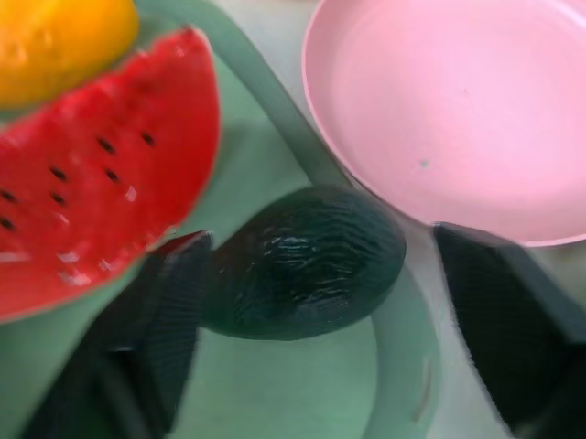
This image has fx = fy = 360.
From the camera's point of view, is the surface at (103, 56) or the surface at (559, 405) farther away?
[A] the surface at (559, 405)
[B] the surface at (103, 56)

[B] the surface at (103, 56)

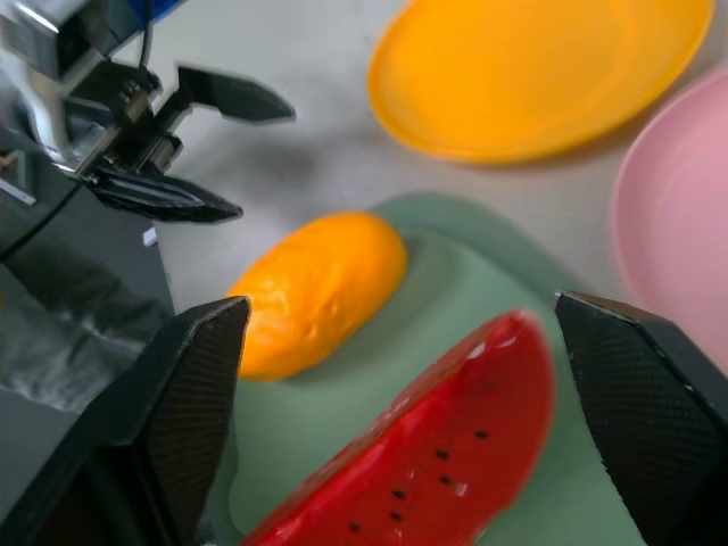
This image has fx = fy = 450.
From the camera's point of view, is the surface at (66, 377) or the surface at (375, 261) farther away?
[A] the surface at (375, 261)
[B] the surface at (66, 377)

[B] the surface at (66, 377)

